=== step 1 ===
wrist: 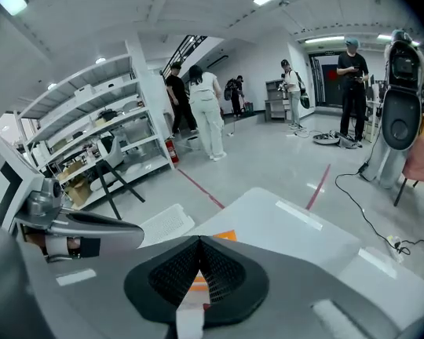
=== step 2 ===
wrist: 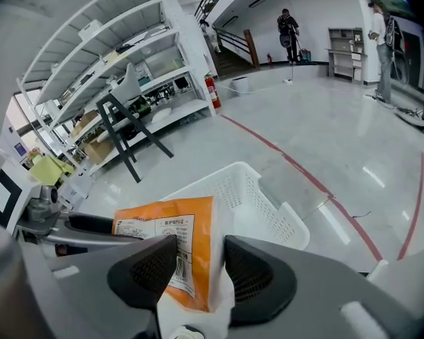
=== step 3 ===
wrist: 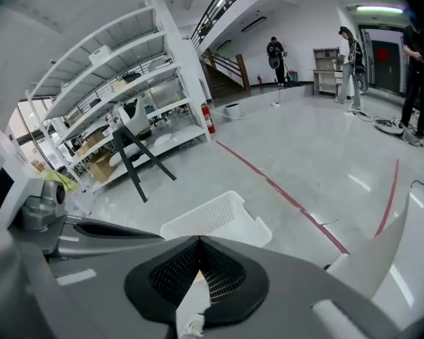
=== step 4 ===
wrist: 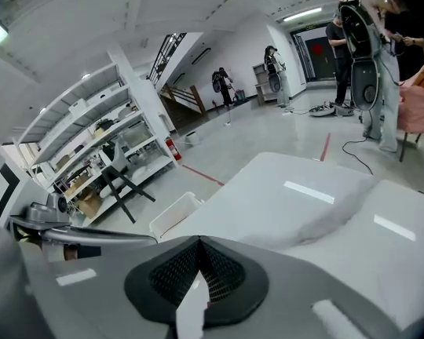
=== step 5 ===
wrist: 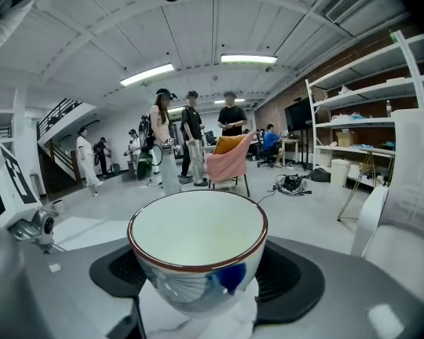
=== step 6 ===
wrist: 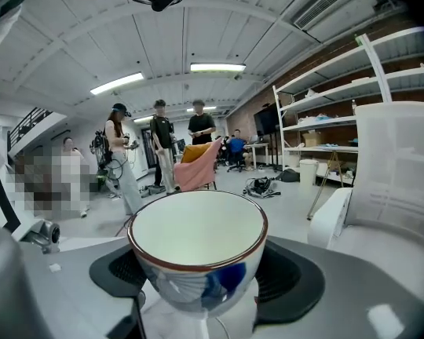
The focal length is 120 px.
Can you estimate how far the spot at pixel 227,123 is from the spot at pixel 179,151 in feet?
12.7 feet

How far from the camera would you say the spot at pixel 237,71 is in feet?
8.5 feet

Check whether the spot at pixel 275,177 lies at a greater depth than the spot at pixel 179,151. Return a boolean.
False

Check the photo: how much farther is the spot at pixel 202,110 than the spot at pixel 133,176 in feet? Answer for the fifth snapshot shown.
3.1 feet

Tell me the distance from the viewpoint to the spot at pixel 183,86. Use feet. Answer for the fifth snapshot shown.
11.3 feet

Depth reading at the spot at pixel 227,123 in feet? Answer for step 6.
20.0 feet

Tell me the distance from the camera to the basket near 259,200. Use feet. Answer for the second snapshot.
1.0 feet

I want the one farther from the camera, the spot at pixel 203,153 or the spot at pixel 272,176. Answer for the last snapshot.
The spot at pixel 272,176

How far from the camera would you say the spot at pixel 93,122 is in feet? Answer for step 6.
9.8 feet

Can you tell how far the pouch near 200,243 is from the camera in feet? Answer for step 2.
0.3 feet

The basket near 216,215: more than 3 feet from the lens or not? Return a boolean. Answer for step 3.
False

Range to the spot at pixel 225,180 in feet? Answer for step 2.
1.2 feet

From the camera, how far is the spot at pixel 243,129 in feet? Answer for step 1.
10.5 feet

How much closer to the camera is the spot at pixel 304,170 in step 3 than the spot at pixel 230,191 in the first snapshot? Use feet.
1.2 feet

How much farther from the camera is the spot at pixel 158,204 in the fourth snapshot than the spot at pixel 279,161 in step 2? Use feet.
2.1 feet

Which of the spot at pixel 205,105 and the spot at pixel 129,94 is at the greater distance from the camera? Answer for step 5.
The spot at pixel 205,105

